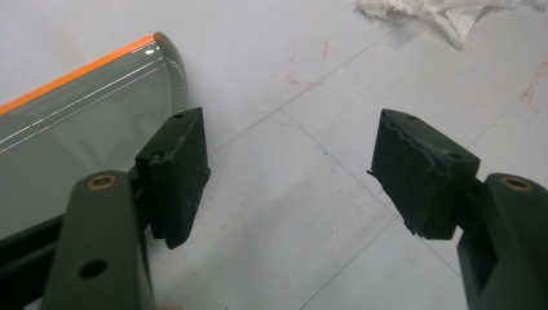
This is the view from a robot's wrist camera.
- I'm trying to figure out if pixel 146,187 or pixel 256,91 is closer to the camera. Which?
A: pixel 256,91 B: pixel 146,187
- B
- Pixel 199,78 is further than pixel 451,160 by how much?
A: 0.37 m B: 0.63 m C: 0.13 m D: 0.22 m
- C
- Estimate the distance from the camera to pixel 454,62.
A: 0.19 m B: 0.11 m C: 0.04 m D: 0.06 m
- A
- Given pixel 91,207 and pixel 122,78, return the one farther from the camera.
A: pixel 91,207 B: pixel 122,78
- B
